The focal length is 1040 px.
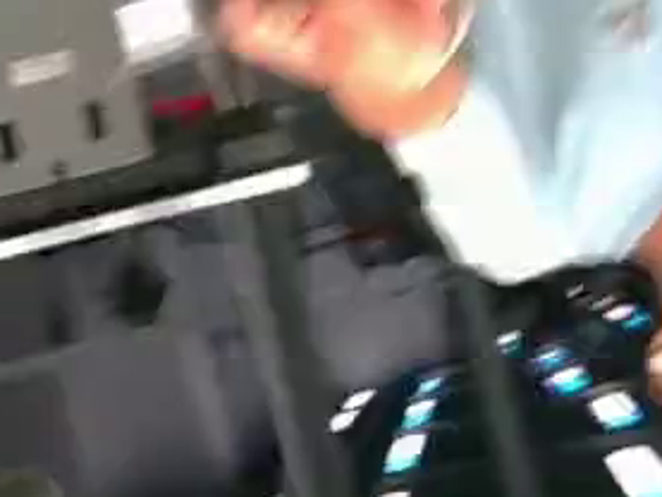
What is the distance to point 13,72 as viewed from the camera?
111.3 cm

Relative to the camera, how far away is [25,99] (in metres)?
1.107

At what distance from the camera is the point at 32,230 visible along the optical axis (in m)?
1.065

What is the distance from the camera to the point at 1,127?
43.14 inches

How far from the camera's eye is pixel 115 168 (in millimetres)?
1095

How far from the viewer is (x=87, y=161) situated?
1095 millimetres

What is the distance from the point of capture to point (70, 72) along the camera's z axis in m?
1.120

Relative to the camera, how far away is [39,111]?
1104mm
